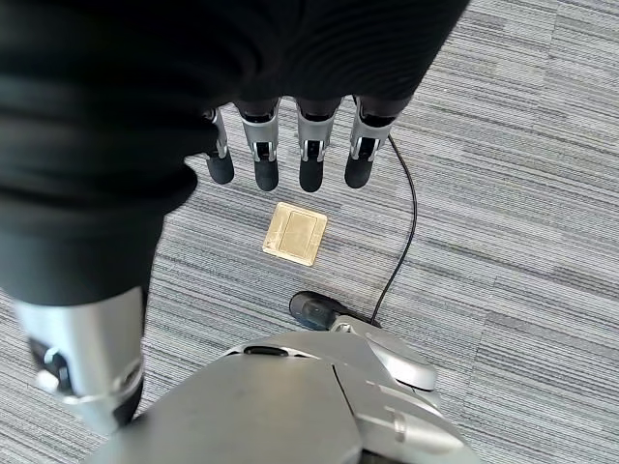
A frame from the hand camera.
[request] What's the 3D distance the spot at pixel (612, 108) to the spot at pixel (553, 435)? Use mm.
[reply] 672
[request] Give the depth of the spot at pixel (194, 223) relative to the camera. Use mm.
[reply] 644
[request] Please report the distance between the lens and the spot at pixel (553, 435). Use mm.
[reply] 562
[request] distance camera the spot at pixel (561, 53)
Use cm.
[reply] 64
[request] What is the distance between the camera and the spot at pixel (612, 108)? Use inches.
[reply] 25
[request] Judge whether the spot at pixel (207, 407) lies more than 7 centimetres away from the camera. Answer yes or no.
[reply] Yes.
